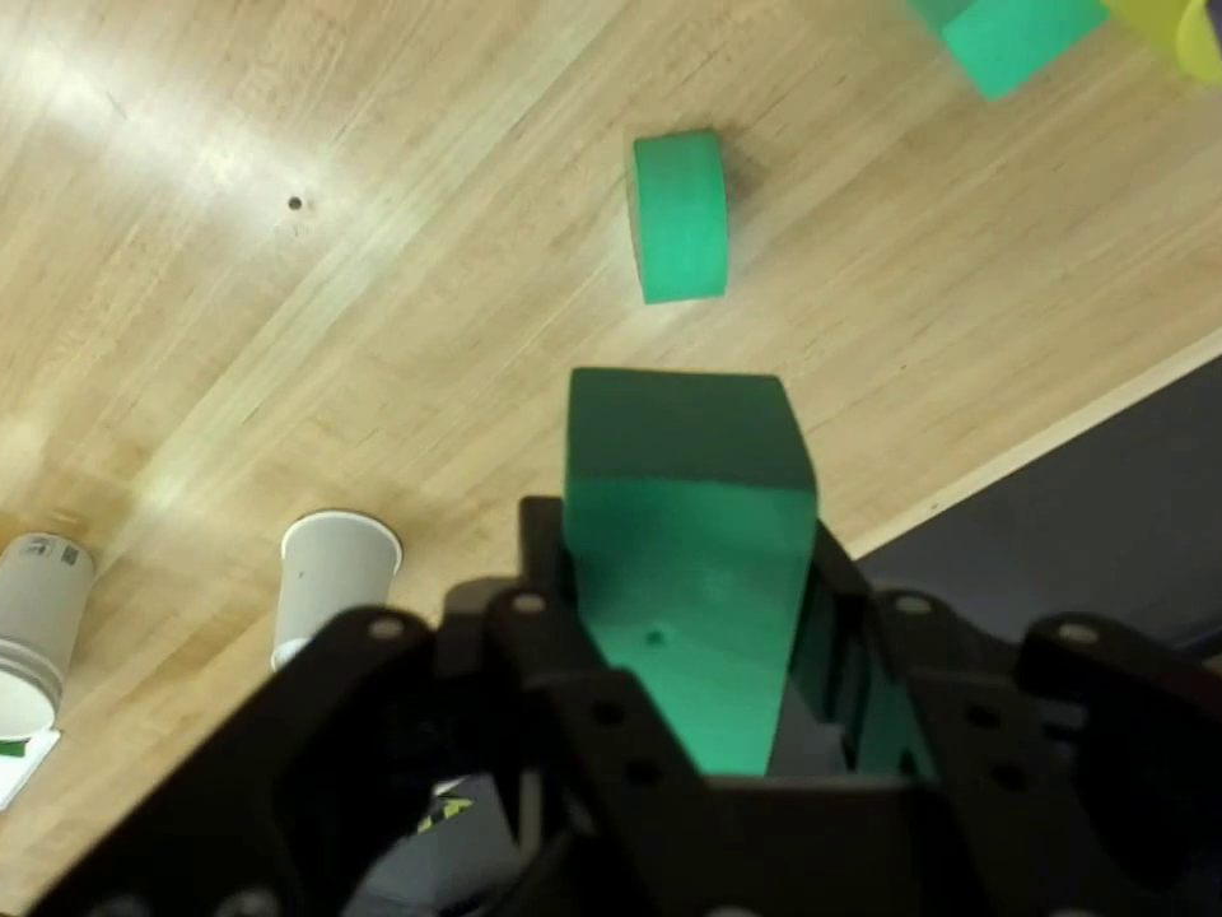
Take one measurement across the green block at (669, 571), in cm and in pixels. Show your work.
True size ~ 3.5 cm
Edges: (575, 567), (805, 578)
Apparent size = sqrt((805 - 575)**2 + (578 - 567)**2) = 230 px
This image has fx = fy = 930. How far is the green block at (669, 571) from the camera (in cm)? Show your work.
Distance from the camera = focal length * true size / apparent size = 930 * 3.5 / 230 = 14.2 cm
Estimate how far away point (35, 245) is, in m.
0.46
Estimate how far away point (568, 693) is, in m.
0.10
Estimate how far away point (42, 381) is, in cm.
52.3
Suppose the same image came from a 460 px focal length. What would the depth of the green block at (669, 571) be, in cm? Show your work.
Distance from the camera = focal length * true size / apparent size = 460 * 3.5 / 230 = 7.0 cm
